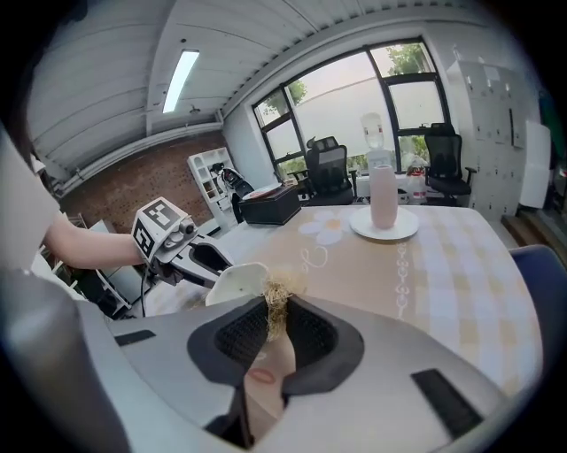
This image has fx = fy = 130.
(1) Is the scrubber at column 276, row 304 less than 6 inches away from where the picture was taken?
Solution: Yep.
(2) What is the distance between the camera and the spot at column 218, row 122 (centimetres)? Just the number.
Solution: 255.4
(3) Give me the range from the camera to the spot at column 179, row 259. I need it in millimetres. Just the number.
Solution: 186
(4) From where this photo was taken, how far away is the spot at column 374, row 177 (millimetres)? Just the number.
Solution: 224
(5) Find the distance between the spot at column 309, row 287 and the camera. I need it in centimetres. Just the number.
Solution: 19.7
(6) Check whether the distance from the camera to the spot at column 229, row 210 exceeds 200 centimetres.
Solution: Yep.
